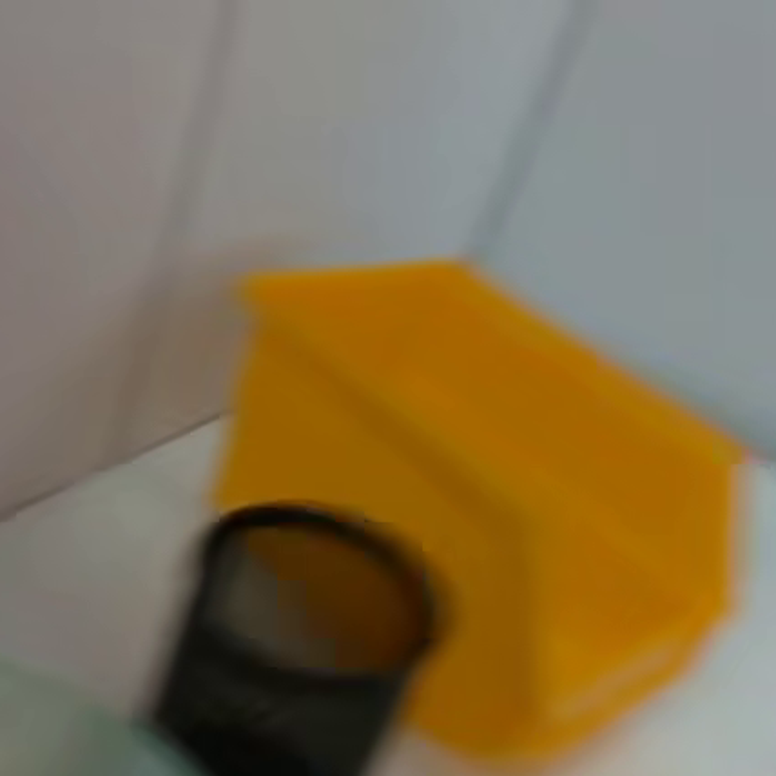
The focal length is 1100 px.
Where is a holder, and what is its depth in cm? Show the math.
Location: (301, 671)
Opposite edges: (180, 631), (385, 731)
Span in the image = √((385 − 180)² + (731 − 631)²) = 228 px
Physical span ≈ 6.8 cm
Distance from the camera = focal length × physical span ÷ span in the image = 1100 × 6.8 ÷ 228 = 32.8 cm
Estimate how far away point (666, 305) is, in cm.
80.9
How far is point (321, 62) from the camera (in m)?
0.540
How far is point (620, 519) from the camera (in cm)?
51.2
